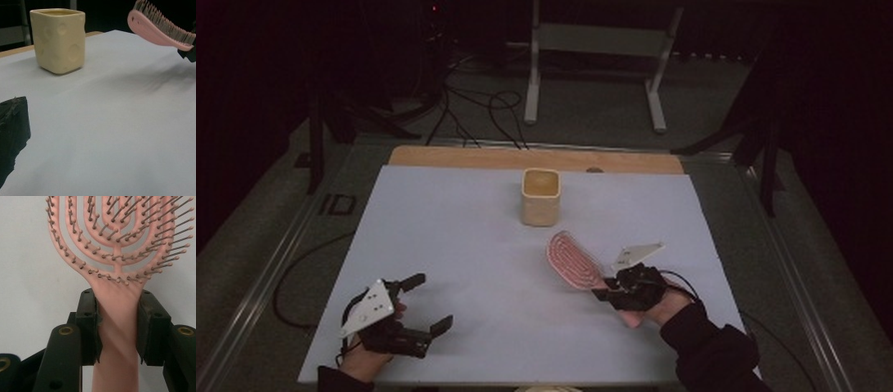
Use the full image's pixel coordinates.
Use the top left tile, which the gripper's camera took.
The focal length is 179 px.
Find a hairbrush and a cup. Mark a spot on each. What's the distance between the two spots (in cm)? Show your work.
Hairbrush: pixel (163, 30), depth: about 26.7 cm
Cup: pixel (59, 38), depth: about 30.8 cm
Offset across the image: about 16.6 cm
Depth offset = 30.8 - 26.7 = 4.1 cm
Straight-line distance = sqrt(offset across the image^2 + depth offset^2) = sqrt(16.6^2 + 4.1^2) = 17.1 cm
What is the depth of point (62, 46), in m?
0.319
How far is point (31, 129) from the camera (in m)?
0.224
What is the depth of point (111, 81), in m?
0.344
